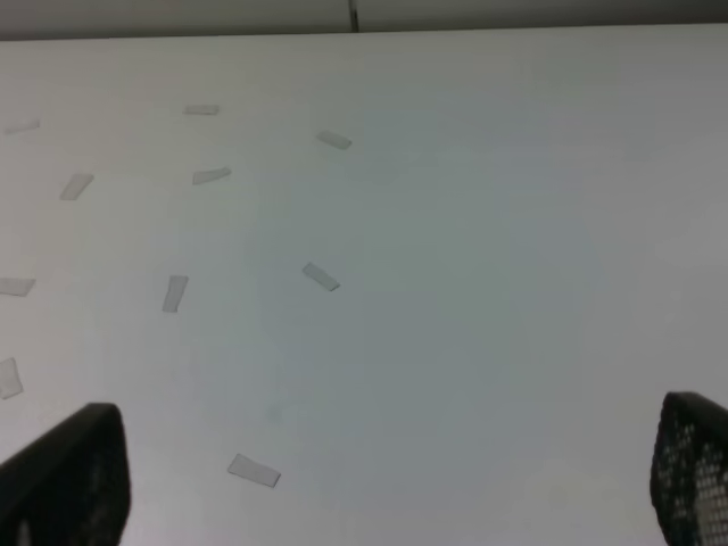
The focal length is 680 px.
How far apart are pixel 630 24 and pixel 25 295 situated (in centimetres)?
56.1

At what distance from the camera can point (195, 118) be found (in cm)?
58.8

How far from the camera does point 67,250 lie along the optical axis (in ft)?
1.59

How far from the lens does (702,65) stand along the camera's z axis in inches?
22.51

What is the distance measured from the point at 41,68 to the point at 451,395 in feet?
1.72

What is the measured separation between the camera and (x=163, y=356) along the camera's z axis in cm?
42.5

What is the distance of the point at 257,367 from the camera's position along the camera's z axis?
16.29 inches

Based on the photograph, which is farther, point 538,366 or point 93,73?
point 93,73

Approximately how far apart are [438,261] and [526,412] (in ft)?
0.41

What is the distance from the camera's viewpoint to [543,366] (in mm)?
399

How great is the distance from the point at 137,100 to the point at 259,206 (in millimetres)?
193

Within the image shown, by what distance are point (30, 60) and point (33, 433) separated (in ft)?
1.43

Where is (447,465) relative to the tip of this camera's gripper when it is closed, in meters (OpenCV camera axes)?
(0.041, 0.069, 0.245)

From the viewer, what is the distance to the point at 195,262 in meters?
0.47

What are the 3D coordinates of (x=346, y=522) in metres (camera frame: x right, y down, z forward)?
(-0.008, 0.124, 0.349)

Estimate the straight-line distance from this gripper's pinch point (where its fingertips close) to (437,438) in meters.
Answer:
0.27

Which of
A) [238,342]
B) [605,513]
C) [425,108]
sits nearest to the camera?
[605,513]

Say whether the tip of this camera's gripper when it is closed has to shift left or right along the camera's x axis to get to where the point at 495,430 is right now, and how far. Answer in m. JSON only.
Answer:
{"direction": "right", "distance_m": 0.068}

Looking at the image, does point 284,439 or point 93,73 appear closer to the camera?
point 284,439

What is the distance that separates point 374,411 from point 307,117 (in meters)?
0.28

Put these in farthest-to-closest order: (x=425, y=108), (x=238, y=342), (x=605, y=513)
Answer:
(x=425, y=108) → (x=238, y=342) → (x=605, y=513)

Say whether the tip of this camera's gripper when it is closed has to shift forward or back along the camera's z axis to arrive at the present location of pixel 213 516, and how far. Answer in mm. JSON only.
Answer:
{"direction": "forward", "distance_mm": 236}

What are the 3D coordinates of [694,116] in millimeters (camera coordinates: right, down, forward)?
(255, -123, 530)

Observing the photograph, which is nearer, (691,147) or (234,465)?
(234,465)

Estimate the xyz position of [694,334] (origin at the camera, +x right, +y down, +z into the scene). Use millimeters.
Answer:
(193, 33, 402)

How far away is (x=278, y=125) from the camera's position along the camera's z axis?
57.2cm

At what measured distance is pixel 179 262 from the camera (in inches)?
18.75
